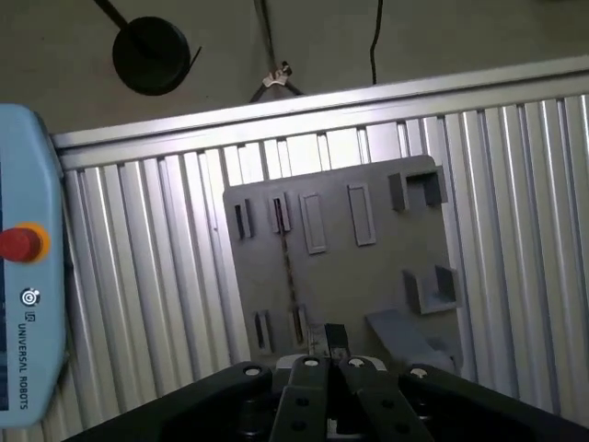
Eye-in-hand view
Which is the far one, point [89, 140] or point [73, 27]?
point [73, 27]
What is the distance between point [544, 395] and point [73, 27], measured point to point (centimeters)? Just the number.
143.9
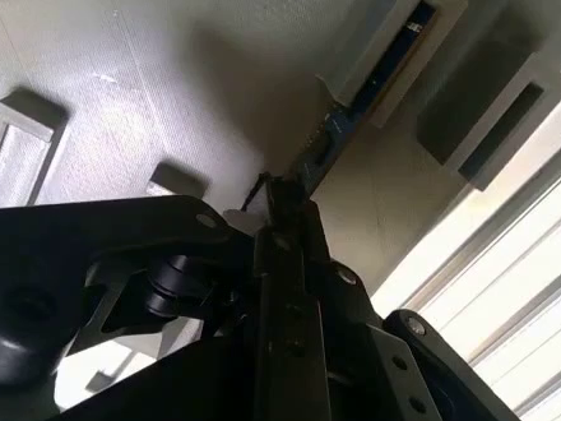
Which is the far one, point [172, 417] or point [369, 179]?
point [369, 179]
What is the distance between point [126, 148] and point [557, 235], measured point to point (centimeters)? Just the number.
15.2
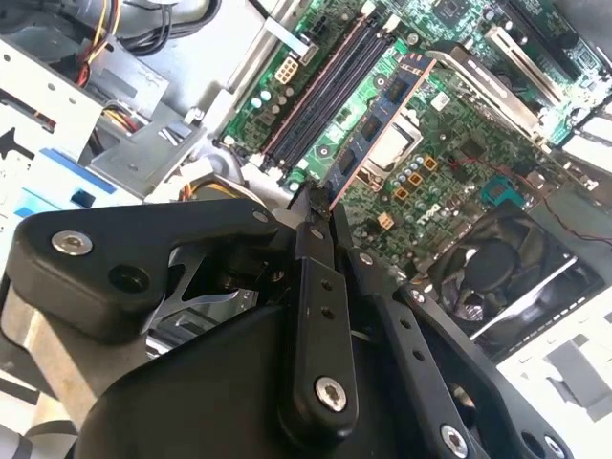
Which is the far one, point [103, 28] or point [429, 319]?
point [103, 28]
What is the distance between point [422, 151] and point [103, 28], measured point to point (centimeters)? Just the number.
27.0
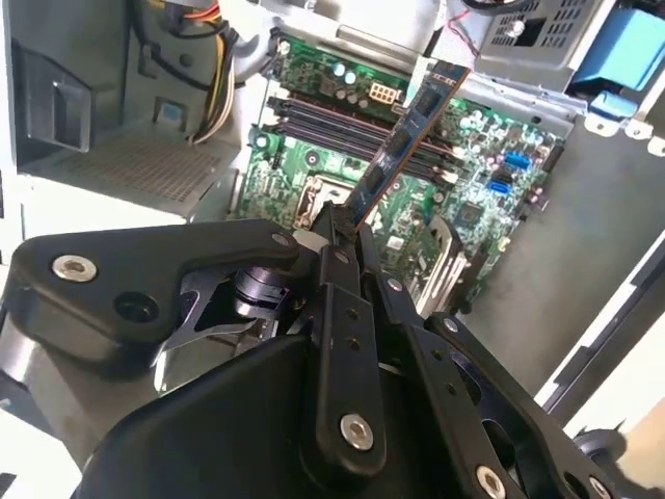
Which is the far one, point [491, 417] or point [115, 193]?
point [115, 193]
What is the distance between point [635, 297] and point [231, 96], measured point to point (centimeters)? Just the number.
30.0
